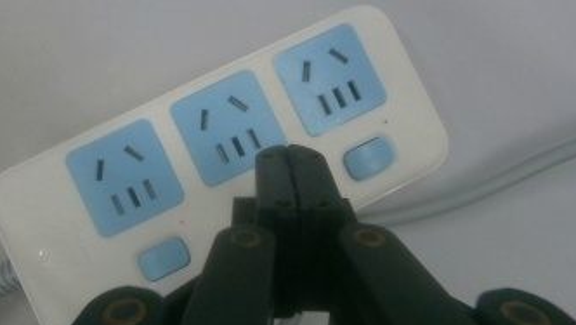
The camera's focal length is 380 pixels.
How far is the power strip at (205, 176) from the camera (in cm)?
14.0
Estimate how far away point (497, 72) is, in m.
0.176
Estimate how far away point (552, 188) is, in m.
0.174
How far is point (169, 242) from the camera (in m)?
0.136
